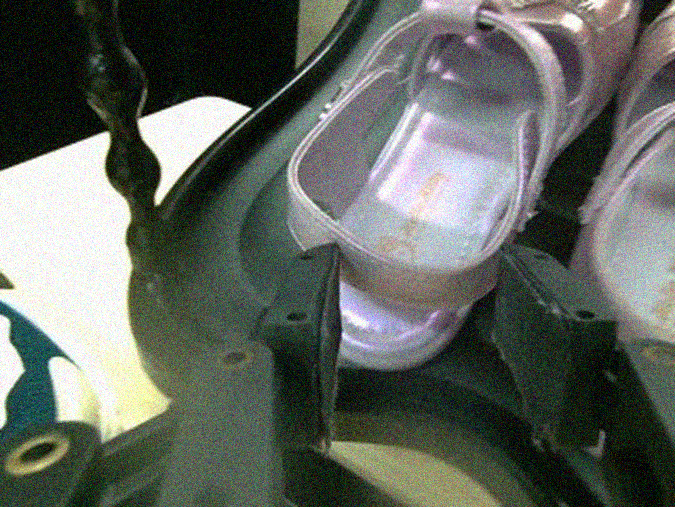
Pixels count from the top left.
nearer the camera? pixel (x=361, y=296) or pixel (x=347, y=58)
pixel (x=361, y=296)
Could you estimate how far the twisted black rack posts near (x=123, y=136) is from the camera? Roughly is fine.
14 centimetres
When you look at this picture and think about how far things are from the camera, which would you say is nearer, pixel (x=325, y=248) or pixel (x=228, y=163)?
pixel (x=325, y=248)
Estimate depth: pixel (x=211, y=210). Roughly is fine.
19 centimetres
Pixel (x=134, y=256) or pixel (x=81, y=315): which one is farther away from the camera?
pixel (x=81, y=315)
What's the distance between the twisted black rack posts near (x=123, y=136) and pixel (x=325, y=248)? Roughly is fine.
8 centimetres
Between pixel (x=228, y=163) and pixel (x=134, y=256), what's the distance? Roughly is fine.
6 centimetres
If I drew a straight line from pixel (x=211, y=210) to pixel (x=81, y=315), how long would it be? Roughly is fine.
16 centimetres
